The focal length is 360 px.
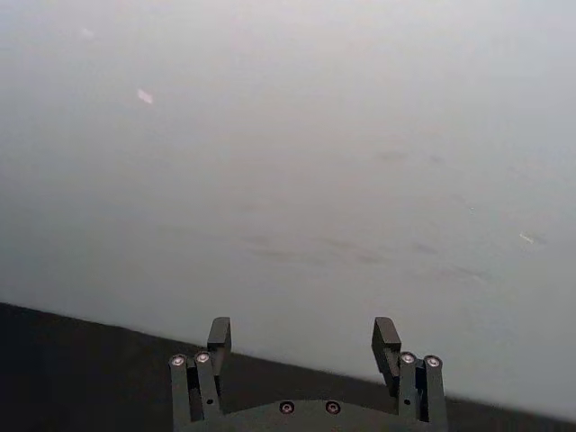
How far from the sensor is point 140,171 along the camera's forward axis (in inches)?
19.41

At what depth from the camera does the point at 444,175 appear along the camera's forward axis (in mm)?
366

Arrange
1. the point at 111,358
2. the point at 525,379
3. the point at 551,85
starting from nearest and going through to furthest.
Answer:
1. the point at 551,85
2. the point at 525,379
3. the point at 111,358

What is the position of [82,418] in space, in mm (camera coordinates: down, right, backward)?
(235, -236, -408)

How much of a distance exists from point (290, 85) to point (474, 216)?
0.242 m

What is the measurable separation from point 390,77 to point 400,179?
0.345 feet

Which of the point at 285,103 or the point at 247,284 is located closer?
the point at 285,103

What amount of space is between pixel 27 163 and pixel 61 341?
0.289 meters

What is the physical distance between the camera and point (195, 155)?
1.498 feet

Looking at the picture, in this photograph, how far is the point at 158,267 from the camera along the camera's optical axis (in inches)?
20.93

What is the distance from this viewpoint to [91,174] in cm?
52.5

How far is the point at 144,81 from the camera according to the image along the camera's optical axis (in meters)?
0.450

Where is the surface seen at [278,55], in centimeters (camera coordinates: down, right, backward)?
(-17.6, -0.8, -38.6)

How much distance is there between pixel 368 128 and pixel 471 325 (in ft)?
0.828

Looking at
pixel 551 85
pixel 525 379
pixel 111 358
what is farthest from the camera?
pixel 111 358

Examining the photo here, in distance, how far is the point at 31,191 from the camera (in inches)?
22.77

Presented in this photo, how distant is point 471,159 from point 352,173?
120mm

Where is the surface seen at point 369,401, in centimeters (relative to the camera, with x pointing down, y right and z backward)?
(22.0, 9.9, -41.8)

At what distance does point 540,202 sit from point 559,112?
0.086m

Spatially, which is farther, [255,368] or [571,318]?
[255,368]

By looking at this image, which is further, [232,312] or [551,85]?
[232,312]

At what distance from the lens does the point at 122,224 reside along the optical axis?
531 millimetres

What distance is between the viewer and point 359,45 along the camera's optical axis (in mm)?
356
